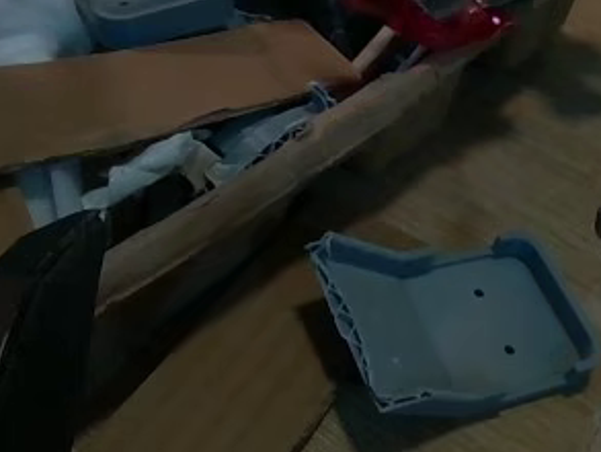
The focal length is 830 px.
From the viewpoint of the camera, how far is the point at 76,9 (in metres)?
0.22

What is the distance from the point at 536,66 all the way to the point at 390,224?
13.1 centimetres

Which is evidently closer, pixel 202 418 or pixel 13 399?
pixel 13 399

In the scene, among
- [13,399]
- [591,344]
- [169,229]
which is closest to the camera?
[13,399]

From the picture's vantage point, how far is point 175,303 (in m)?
0.22

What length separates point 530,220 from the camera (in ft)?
0.92

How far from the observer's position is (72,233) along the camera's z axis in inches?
3.83

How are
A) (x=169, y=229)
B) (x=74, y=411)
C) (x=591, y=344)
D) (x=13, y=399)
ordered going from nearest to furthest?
(x=13, y=399), (x=74, y=411), (x=169, y=229), (x=591, y=344)

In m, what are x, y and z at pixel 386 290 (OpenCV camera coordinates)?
(0.023, 0.017, 0.232)

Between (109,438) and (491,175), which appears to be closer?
(109,438)

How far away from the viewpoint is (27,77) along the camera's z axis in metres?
0.19

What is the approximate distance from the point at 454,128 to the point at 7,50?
168 millimetres

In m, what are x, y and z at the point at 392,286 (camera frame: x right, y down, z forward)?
(0.026, 0.016, 0.236)

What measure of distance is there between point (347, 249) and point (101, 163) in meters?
0.07

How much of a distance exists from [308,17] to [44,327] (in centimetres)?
20.3

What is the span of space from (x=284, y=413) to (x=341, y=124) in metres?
0.07

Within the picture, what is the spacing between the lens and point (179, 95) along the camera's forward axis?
202mm

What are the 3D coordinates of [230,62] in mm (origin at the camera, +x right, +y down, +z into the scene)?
(-19, -44, 218)

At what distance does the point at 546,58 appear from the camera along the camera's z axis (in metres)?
0.36

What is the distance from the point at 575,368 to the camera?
229 mm

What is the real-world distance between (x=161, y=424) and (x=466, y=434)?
0.07 meters

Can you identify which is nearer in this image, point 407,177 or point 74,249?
point 74,249

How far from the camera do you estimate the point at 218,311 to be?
231 millimetres
